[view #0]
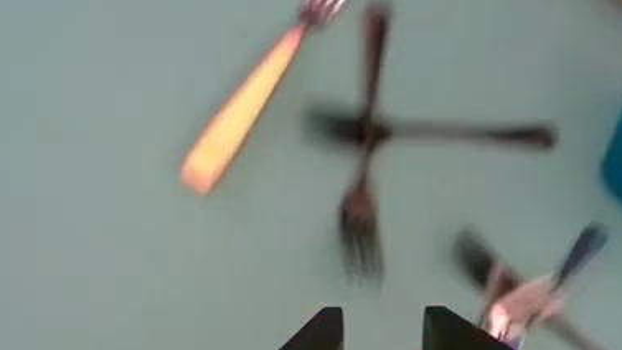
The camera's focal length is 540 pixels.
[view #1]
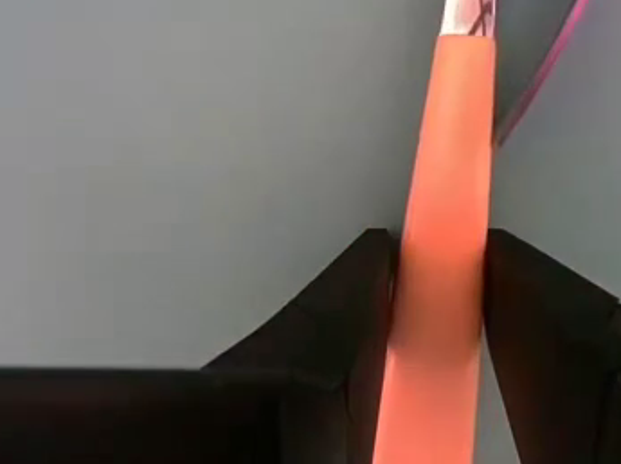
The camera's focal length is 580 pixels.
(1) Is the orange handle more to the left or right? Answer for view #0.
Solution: left
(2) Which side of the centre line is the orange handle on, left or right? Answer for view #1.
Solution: right
